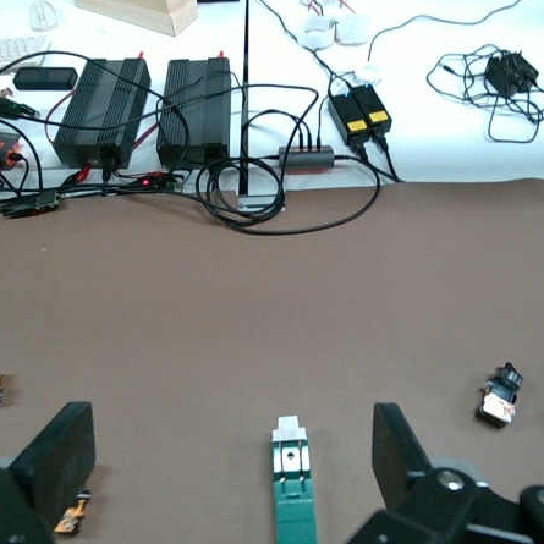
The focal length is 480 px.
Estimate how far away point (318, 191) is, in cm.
79.3
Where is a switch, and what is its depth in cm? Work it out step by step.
Location: (292, 484)
Opposite edges: (273, 481), (311, 479)
Size in pixels = √((311 - 273)² + (481 - 479)²) = 38 px
Actual size ≈ 4.2 cm
Depth = focal length × actual size / size in pixels = 480 × 4.2 / 38 = 53.1 cm
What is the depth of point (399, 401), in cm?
60.0
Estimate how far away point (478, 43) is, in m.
1.020
